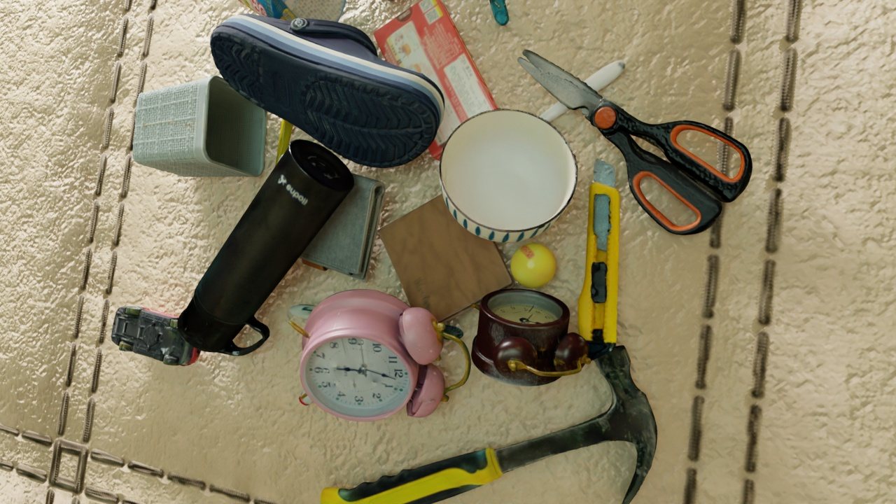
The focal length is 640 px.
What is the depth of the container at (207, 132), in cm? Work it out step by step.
Edge pixels: (134, 124), (267, 124)
Physical size across the view ≈ 14.3 cm
Apparent size = 267 - 134 = 133 px
Depth = focal length · physical size / apparent size = 640 · 14.3 / 133 = 68.8 cm
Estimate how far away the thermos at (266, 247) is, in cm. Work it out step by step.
Edge pixels: (327, 149), (207, 351)
Physical size across the view ≈ 23.1 cm
Apparent size = √((327 - 207)² + (351 - 149)²) = 235 px
Depth = focal length · physical size / apparent size = 640 · 23.1 / 235 = 62.9 cm
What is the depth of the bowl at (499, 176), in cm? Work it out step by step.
Edge pixels: (439, 175), (577, 175)
Physical size across the view ≈ 12.1 cm
Apparent size = 577 - 439 = 138 px
Depth = focal length · physical size / apparent size = 640 · 12.1 / 138 = 56.1 cm
